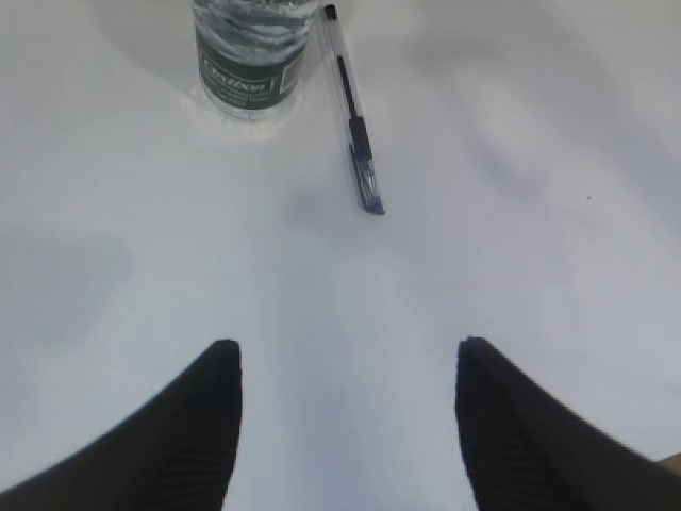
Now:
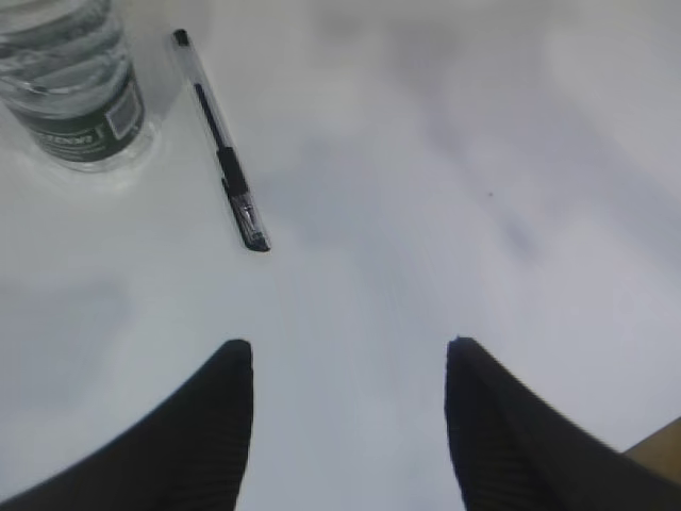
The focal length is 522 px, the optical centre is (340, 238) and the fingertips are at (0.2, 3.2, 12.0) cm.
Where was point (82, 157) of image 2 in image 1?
[246, 104]
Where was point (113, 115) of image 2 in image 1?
[287, 71]
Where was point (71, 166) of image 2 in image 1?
[230, 111]
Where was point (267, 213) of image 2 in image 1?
[385, 181]
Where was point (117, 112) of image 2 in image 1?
[289, 69]
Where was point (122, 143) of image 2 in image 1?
[279, 98]
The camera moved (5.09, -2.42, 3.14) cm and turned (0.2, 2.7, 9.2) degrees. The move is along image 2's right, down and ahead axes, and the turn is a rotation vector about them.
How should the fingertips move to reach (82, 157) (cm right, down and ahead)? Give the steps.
Same point in image 1: (246, 104)
Lens distortion: small
Corrected for the turn = (246, 104) rotated by (-0.2, -2.7, -9.2) degrees = (200, 123)
Disparity in x = 200 - 82 = 118 px
Pixels from centre = 200 - 340 = -140 px
Depth = (focal length * move right - pixels from centre * move ahead) / disparity = (522 * 5.09 - (-140) * 3.14) / 118 = (2656.98 - (-439.6)) / 118 = 3096.58 / 118 = 26.2 cm
Right of the camera = (x - centre x) * depth / focal length = (82 - 340) * 26.2 / 522 = -12.9 cm
Down from the camera = (y - centre y) * depth / focal length = (157 - 238) * 26.2 / 522 = -4.1 cm
From the fingertips = (right, down, depth) - fingertips = (-12.9, -4.1, 26.2) - (0.2, 3.2, 12.0) = (-13.1, -7.3, 14.2) cm
Between the fingers? no
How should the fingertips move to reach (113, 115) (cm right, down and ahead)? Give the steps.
Same point in image 1: (287, 71)
Lens distortion: small
Corrected for the turn = (287, 71) rotated by (-0.2, -2.7, -9.2) degrees = (236, 84)
Disparity in x = 236 - 113 = 123 px
Pixels from centre = 236 - 340 = -104 px
Depth = (focal length * move right - pixels from centre * move ahead) / disparity = (522 * 5.09 - (-104) * 3.14) / 123 = (2656.98 - (-326.56)) / 123 = 2983.54 / 123 = 24.3 cm
Right of the camera = (x - centre x) * depth / focal length = (113 - 340) * 24.3 / 522 = -10.6 cm
Down from the camera = (y - centre y) * depth / focal length = (115 - 238) * 24.3 / 522 = -5.7 cm
From the fingertips = (right, down, depth) - fingertips = (-10.6, -5.7, 24.3) - (0.2, 3.2, 12.0) = (-10.8, -8.9, 12.3) cm
Between the fingers? no
